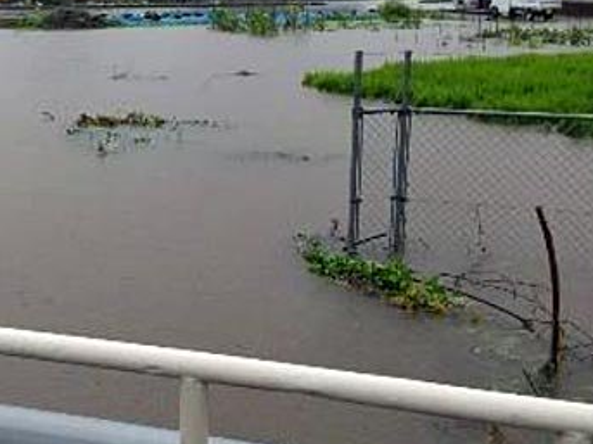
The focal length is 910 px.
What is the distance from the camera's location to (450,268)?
649 cm

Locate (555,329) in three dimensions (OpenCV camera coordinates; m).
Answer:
(1.25, 0.52, 4.58)

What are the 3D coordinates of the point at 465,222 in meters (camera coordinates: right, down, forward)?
(1.41, 0.00, 7.75)

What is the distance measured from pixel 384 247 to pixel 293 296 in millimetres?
1257

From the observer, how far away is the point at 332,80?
16.2 meters

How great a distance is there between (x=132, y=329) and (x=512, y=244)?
126 inches

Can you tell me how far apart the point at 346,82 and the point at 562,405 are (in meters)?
14.2

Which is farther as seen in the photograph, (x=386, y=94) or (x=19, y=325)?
(x=386, y=94)

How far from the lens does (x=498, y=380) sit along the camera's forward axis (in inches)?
184

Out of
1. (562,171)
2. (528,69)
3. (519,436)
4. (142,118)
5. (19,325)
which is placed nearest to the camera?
(519,436)

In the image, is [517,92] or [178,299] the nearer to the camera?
[178,299]

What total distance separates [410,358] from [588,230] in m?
3.15

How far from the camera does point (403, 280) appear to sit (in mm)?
5866

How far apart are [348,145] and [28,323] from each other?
648 cm

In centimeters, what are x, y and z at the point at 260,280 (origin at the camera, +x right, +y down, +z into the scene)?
(-25, 40, 615)

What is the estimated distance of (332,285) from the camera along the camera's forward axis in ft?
19.8

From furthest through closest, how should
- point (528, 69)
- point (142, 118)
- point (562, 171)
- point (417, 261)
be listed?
point (528, 69)
point (142, 118)
point (562, 171)
point (417, 261)

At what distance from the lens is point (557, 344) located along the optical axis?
15.7 ft

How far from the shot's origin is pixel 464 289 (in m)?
6.07

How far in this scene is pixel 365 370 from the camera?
189 inches

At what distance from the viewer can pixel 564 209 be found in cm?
821

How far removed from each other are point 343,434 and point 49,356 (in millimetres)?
2106
